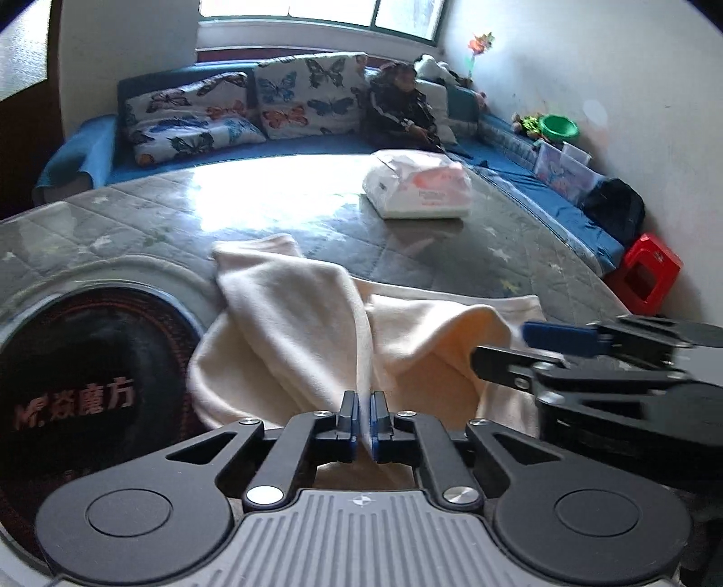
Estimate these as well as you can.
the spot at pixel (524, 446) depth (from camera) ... 0.08m
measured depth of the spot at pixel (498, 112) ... 2.09m
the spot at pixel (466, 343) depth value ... 0.19m
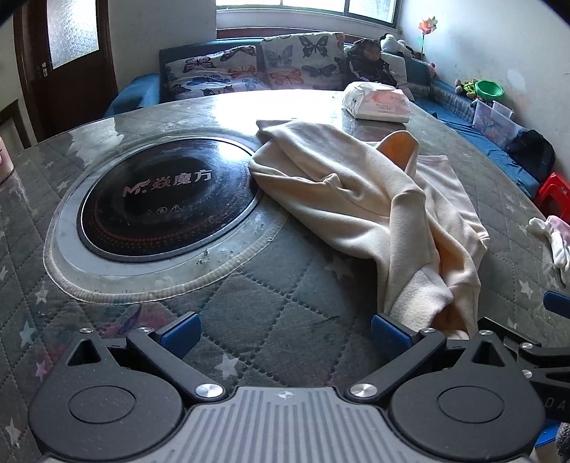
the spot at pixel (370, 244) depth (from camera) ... 0.19m
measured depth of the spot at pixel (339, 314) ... 0.19m
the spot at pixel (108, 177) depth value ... 0.29m
